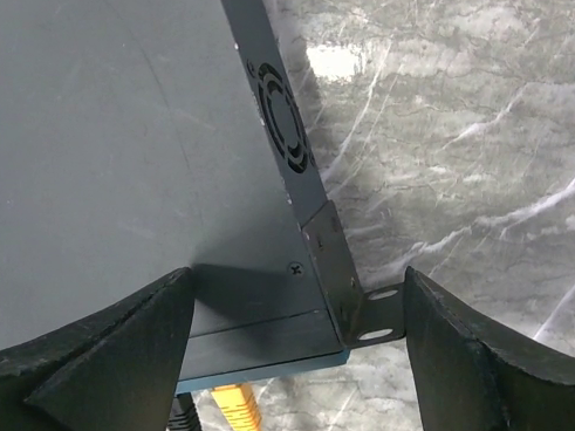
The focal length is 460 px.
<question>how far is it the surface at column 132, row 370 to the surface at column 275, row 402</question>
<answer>4.8 inches.</answer>
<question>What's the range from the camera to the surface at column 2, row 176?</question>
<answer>6.5 inches.</answer>
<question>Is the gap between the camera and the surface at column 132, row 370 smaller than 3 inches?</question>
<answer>No.</answer>
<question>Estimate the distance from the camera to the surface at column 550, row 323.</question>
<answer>6.5 inches.</answer>
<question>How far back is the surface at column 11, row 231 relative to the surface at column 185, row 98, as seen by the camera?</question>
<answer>1.3 inches.</answer>
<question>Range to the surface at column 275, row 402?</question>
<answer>8.3 inches.</answer>
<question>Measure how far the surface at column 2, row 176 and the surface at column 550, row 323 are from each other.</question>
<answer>8.1 inches.</answer>
